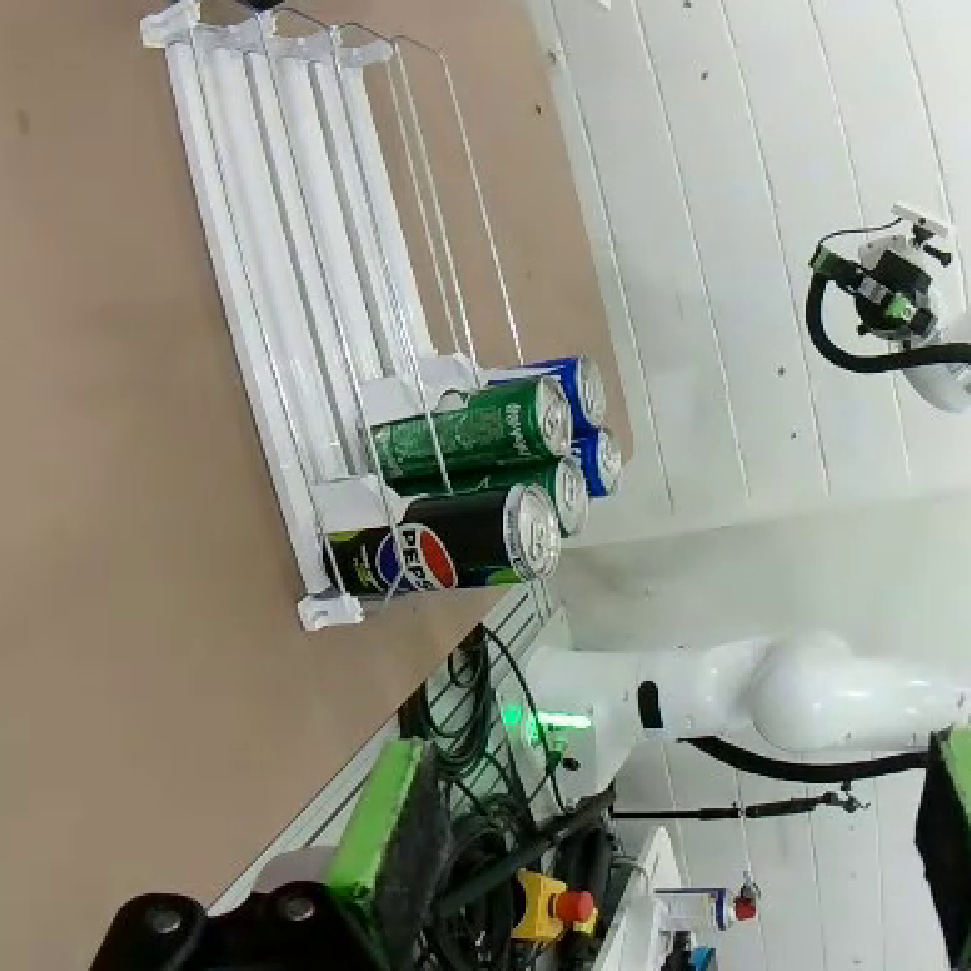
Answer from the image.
Q1. Could a parallel gripper set to 3 in close around the green can near (x=509, y=424)?
A1. Yes

Q2. Could a parallel gripper set to 4.7 in close around the black can near (x=491, y=536)?
A2. Yes

Q3. Give me a length estimate for the black can near (x=491, y=536).
A3. 5.4 in

Q4. I'm wondering how far the green can near (x=509, y=424) is from the black can near (x=491, y=536).
A4. 3.4 in

Q5. What would a ruler say the green can near (x=509, y=424) is, lengthwise?
A5. 5.1 in

